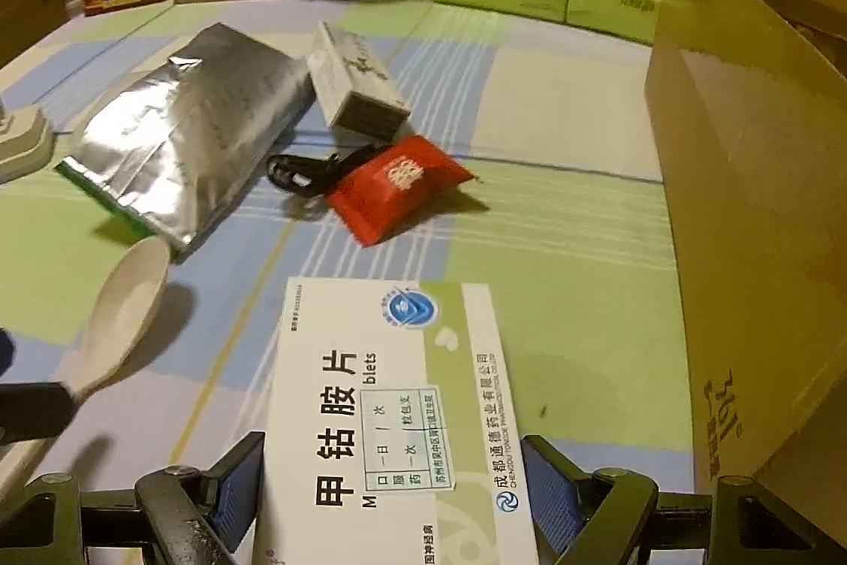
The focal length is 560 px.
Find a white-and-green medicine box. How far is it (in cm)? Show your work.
Location: (397, 436)
Opposite edges: (266, 440), (521, 449)
Size in the image = sqrt((521 - 266)^2 + (449 - 440)^2) = 255 px
Physical size ≈ 6.0 cm
Depth = focal length * physical size / size in the image = 560 * 6.0 / 255 = 13.2 cm
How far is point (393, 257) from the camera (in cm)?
23.9
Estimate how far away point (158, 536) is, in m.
0.072
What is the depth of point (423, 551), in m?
0.110
